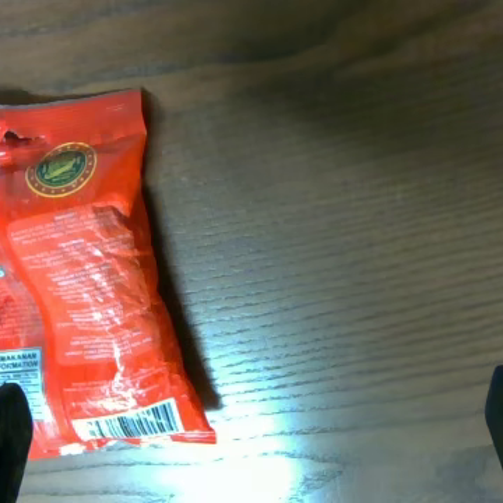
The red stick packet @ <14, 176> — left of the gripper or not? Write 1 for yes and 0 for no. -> 1
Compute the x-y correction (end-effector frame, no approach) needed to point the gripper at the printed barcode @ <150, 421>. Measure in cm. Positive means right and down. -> -4.2, +7.5
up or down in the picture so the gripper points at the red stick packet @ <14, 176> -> up
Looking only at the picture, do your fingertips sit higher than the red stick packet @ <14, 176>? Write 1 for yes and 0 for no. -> 0
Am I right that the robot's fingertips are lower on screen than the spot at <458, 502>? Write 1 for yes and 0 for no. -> 0
